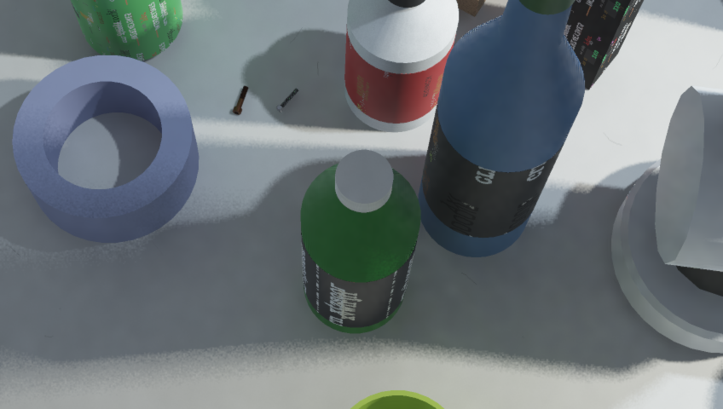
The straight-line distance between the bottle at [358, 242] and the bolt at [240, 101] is 224 mm.
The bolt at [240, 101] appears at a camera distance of 848 mm.
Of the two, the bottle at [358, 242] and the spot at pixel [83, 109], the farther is the spot at pixel [83, 109].
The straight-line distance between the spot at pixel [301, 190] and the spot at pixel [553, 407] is 220 mm.
